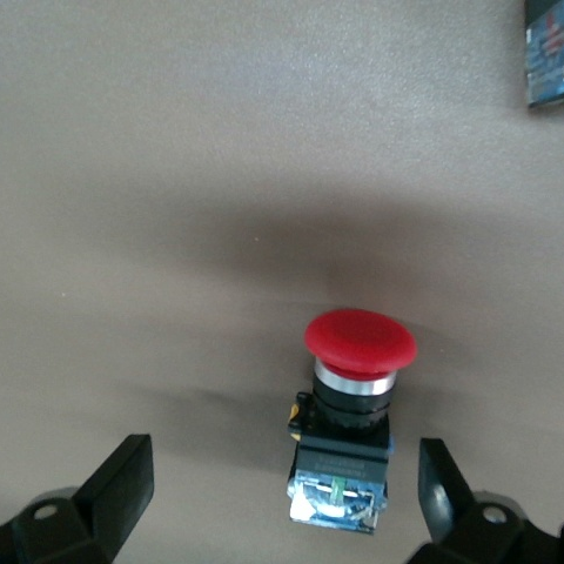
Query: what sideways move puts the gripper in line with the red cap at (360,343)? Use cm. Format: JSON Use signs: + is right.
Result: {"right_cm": 2.4}
